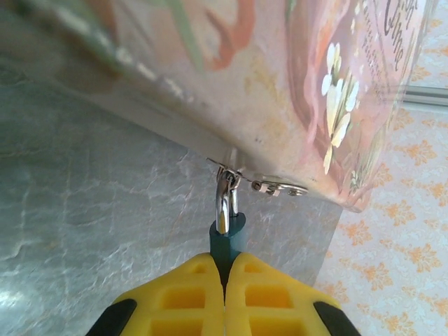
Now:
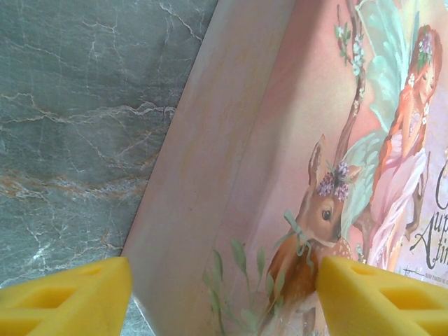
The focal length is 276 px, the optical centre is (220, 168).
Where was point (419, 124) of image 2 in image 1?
out of view
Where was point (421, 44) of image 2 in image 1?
out of view
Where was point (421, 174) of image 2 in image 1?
out of view
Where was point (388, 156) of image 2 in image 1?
out of view
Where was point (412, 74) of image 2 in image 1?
out of view
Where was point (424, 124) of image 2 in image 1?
out of view
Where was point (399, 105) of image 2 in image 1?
out of view
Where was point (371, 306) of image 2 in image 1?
on the gripper
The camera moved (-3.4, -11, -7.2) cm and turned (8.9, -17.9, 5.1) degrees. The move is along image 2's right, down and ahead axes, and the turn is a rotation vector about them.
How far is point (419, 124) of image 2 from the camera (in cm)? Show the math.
Same point in image 1: out of view, so can't triangulate
Depth ≈ 12.4 cm
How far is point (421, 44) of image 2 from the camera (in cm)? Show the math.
Same point in image 1: out of view, so can't triangulate
Depth ≈ 11.6 cm
